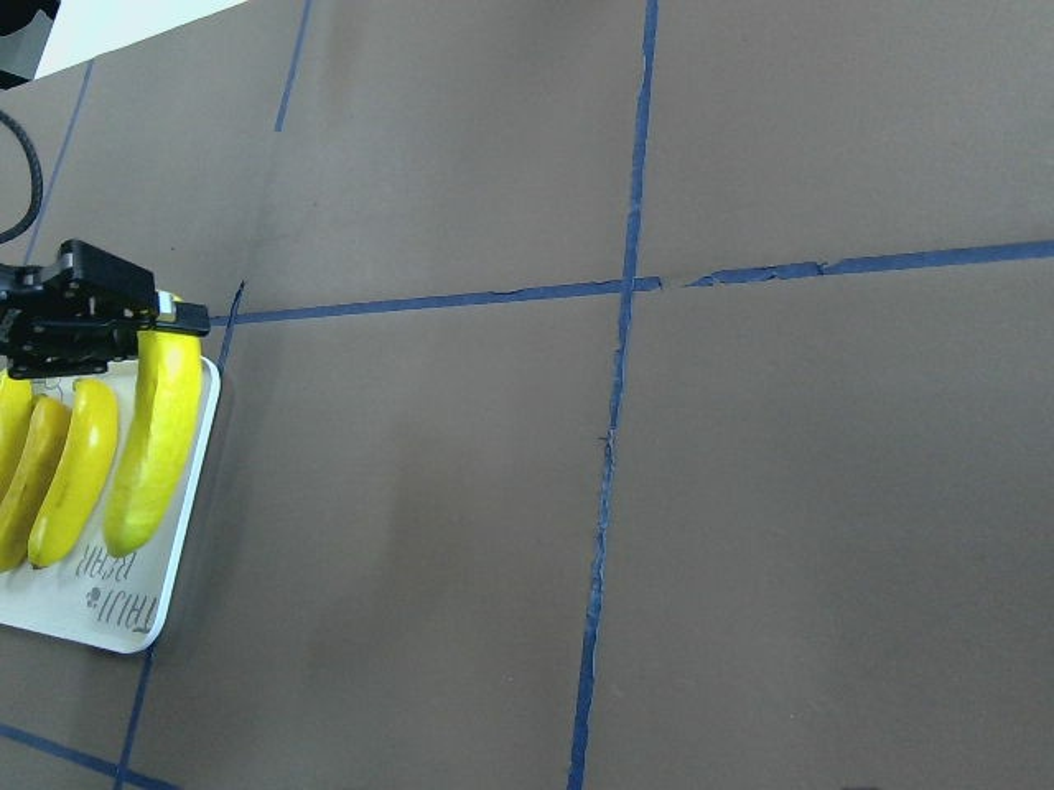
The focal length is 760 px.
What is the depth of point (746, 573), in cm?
44.1
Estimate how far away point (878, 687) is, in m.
0.395
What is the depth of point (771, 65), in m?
0.531
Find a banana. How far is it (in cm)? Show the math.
Position in the image: (86, 461)
Endpoints: (51, 563), (104, 384)
Apparent size = sqrt((104 - 51)**2 + (563 - 384)**2) = 187 px
Actual size ~ 17.7 cm
Distance from the camera = focal length * actual size / apparent size = 760 * 17.7 / 187 = 71.9 cm
